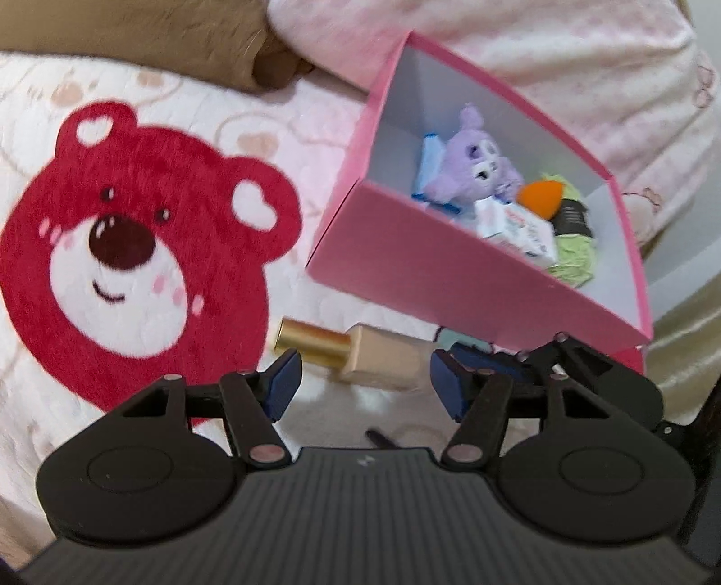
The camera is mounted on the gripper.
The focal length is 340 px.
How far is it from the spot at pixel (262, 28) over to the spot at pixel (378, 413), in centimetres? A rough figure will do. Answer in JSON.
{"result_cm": 32}
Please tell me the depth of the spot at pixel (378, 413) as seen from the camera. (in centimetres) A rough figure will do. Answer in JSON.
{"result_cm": 21}
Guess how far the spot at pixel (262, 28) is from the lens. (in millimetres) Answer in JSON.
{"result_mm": 224}
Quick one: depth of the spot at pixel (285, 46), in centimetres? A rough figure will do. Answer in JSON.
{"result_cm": 27}
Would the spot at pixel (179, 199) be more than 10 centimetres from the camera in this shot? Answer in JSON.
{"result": true}
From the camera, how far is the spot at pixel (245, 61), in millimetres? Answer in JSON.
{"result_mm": 227}
